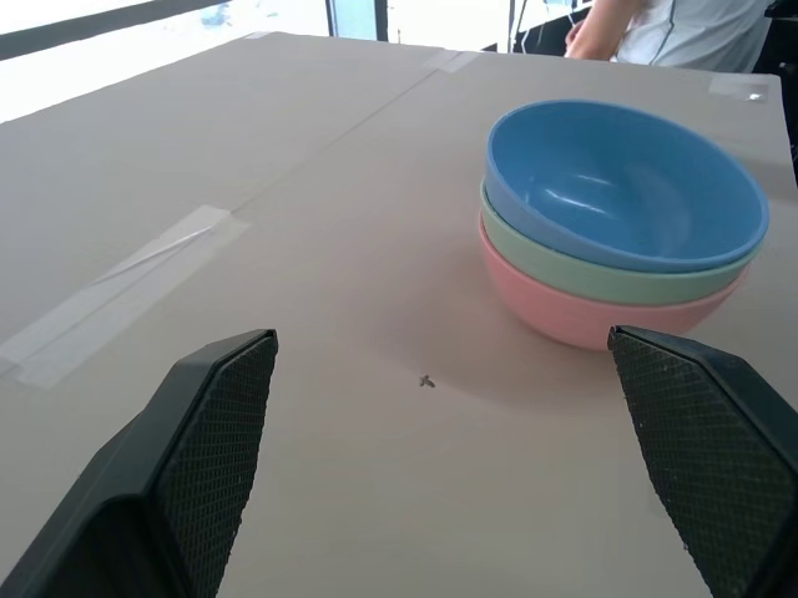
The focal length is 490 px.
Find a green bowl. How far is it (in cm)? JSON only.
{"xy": [599, 273], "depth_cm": 21.0}
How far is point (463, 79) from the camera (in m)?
0.62
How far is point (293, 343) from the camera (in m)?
0.29
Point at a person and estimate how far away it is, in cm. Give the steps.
Location: (661, 28)
Edge pixels: (566, 36), (766, 36)
Span in pixels = 766 - 566 = 200 px
Physical span ≈ 35.3 cm
Distance from the camera = focal length × physical span / span in pixels = 490 × 35.3 / 200 = 86.5 cm
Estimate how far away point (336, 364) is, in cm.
27.2
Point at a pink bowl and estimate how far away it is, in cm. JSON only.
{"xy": [567, 313], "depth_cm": 23.4}
